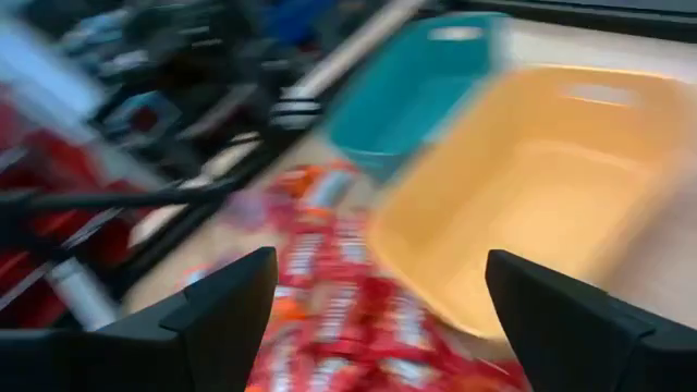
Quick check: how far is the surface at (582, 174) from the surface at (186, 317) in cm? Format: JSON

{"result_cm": 32.1}

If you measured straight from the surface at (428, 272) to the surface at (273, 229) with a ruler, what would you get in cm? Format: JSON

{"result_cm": 24.6}

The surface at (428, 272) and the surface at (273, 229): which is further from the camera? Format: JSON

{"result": "surface at (273, 229)"}

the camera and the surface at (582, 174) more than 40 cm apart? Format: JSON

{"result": false}

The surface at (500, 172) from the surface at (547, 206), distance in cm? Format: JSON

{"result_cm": 5.3}

